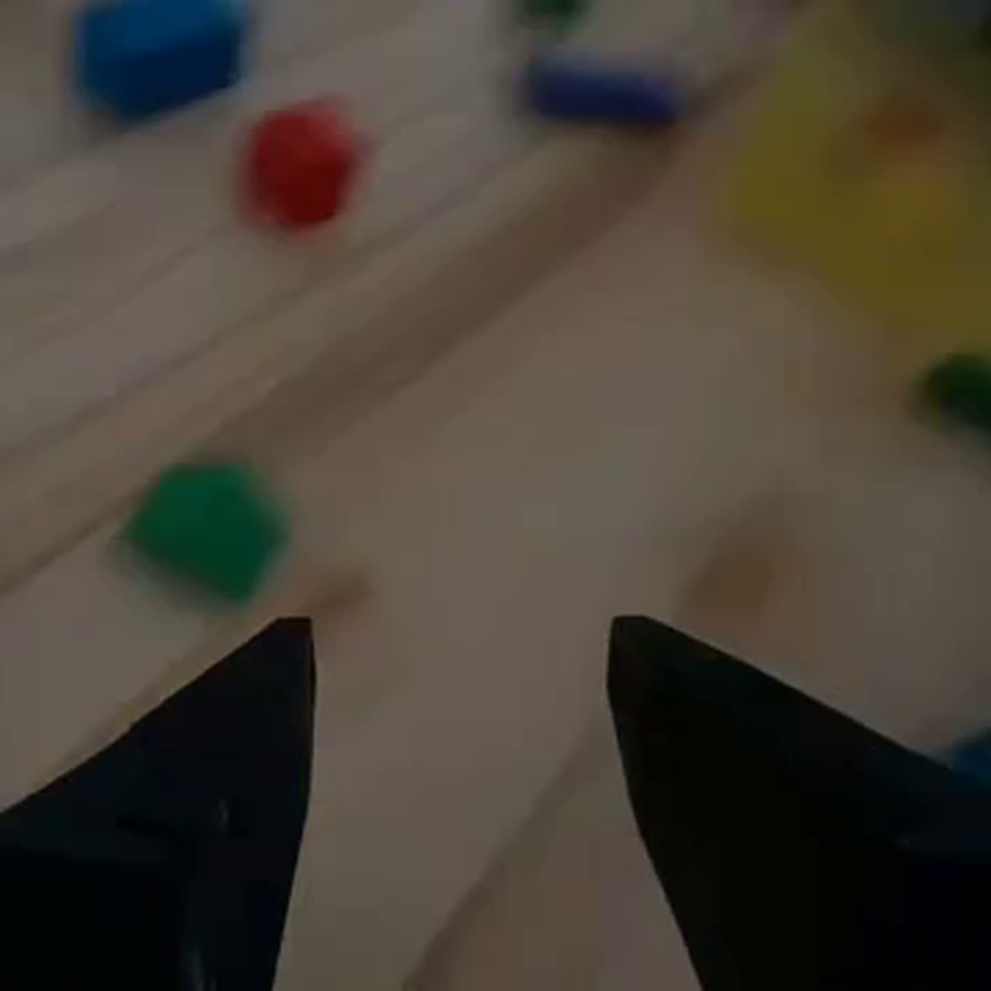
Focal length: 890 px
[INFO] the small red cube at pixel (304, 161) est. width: 0.037 m
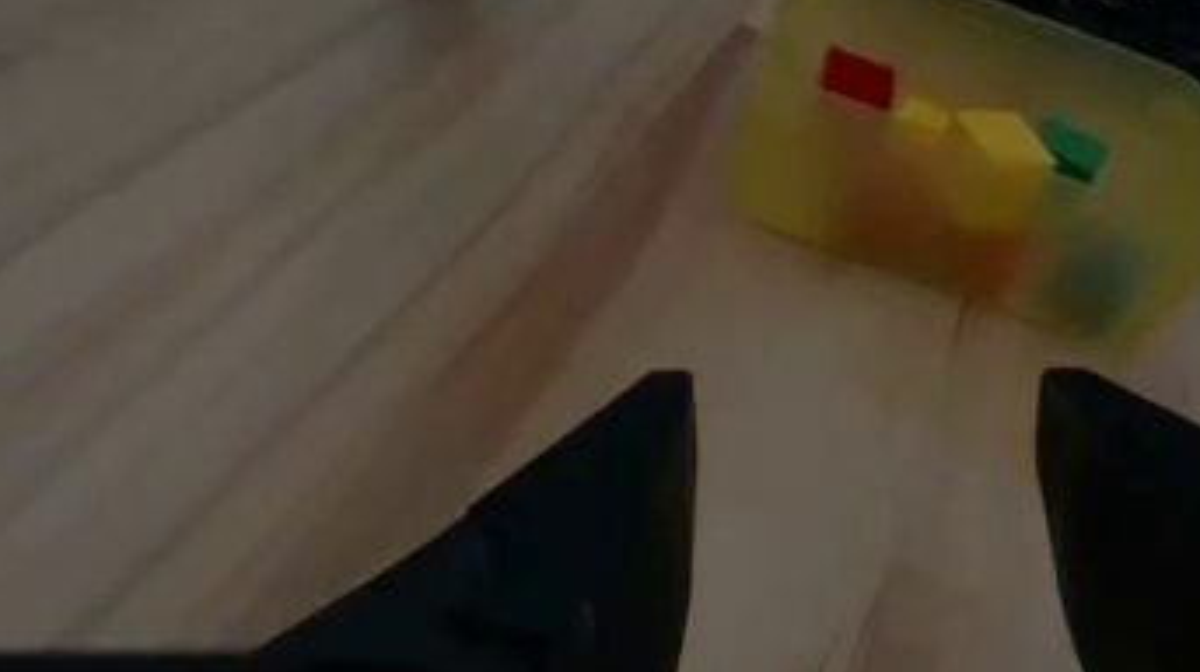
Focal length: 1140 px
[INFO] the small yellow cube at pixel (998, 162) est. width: 0.038 m
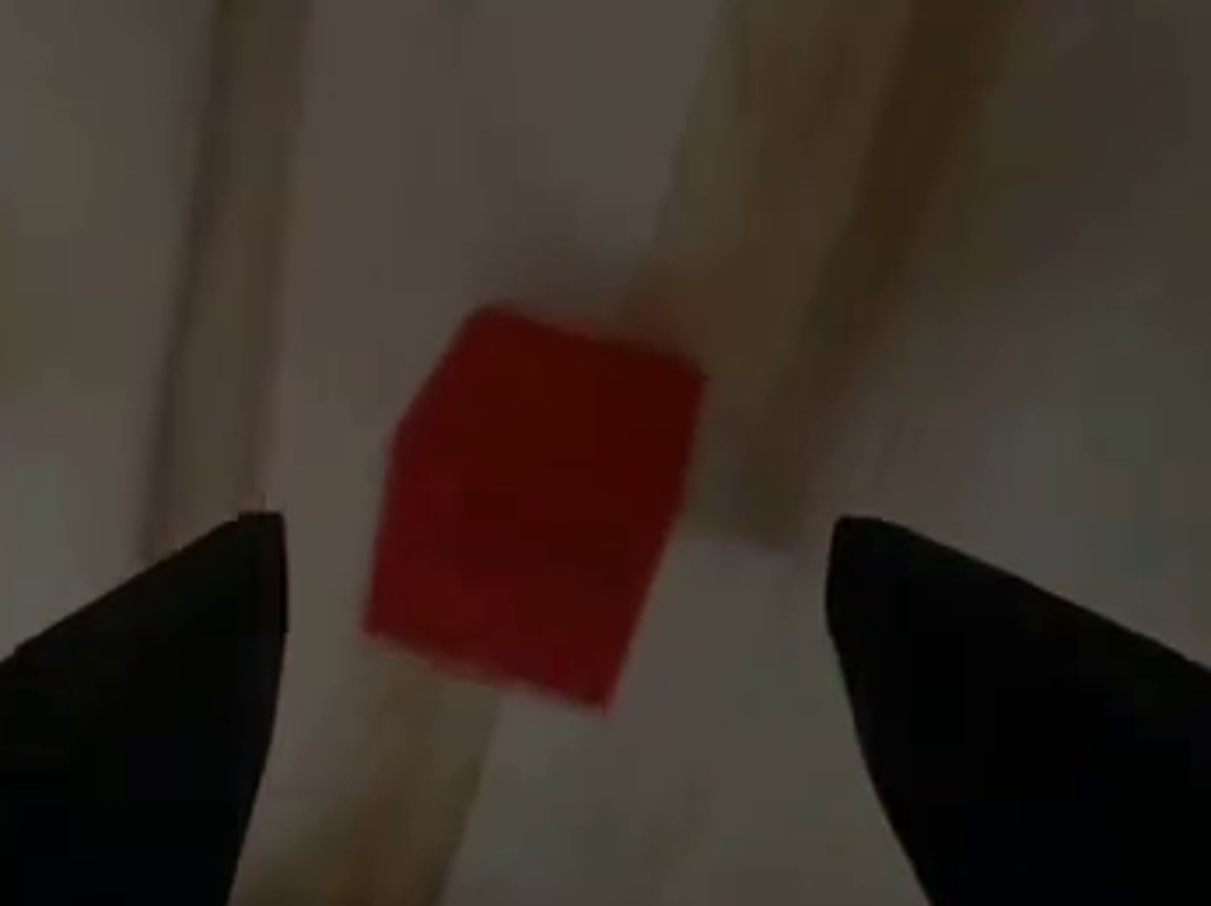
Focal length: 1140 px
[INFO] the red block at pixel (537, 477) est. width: 0.029 m
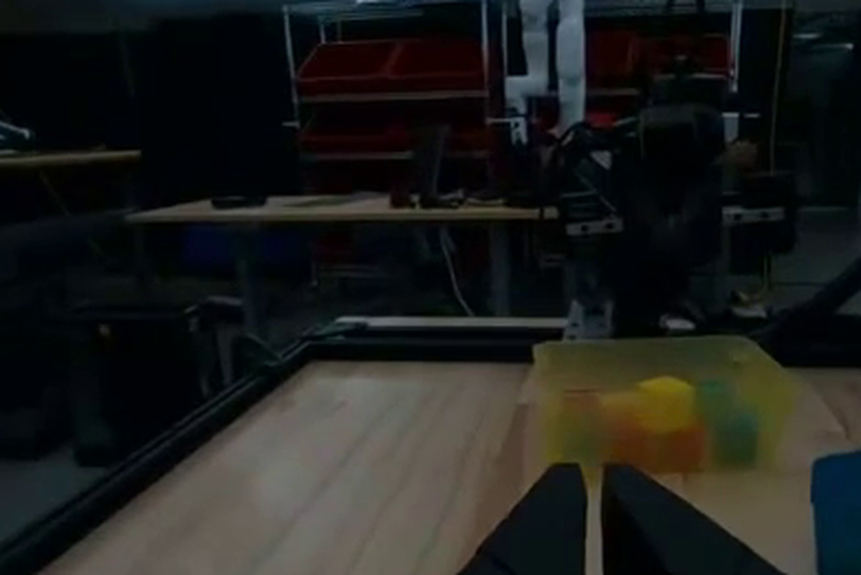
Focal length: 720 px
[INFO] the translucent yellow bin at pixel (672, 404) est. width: 0.185 m
